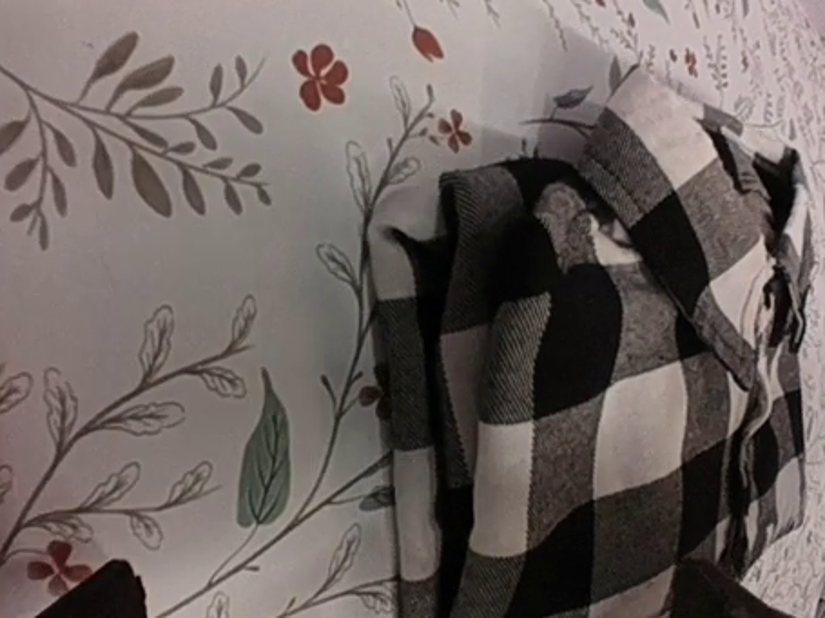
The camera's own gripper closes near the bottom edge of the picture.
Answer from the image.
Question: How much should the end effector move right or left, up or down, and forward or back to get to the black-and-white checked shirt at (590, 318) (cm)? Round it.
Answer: right 5, up 2, forward 7

